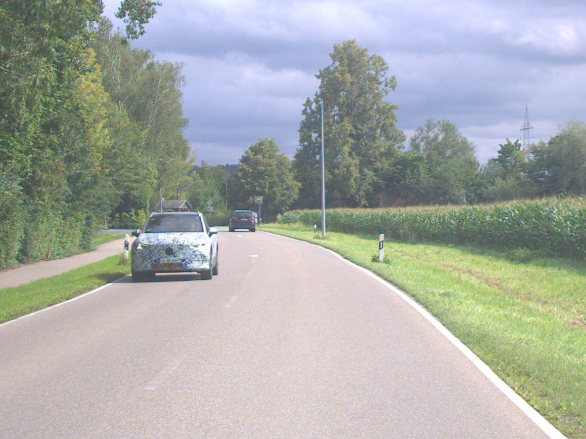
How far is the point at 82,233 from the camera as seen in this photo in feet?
245

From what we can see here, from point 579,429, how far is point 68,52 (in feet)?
85.3

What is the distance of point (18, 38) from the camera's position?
111 feet

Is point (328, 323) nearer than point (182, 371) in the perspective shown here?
No

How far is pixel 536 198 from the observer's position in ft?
213

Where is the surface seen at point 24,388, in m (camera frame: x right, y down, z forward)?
(-2.37, 1.49, 15.08)

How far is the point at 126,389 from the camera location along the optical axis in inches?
578

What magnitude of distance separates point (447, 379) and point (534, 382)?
809mm

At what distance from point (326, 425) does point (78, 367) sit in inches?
219

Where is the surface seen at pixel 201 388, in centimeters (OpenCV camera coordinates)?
(-80, 147, 1479)

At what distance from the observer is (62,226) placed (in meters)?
68.6

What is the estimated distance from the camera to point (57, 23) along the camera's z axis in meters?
36.2

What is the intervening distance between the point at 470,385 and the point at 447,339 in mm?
5500

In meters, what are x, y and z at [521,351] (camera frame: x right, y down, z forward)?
(2.48, 1.43, 18.26)

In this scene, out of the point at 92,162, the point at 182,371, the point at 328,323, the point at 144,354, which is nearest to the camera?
the point at 182,371

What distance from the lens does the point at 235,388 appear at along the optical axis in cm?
1468

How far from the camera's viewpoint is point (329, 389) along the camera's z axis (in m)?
14.7

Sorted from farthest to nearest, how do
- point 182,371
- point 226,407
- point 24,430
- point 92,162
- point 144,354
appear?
point 92,162, point 144,354, point 182,371, point 226,407, point 24,430

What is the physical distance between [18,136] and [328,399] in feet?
102

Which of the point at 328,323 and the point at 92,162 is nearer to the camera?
the point at 328,323

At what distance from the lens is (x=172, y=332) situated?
72.3 feet

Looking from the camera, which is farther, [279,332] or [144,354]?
[279,332]

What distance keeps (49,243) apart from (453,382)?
5027 cm
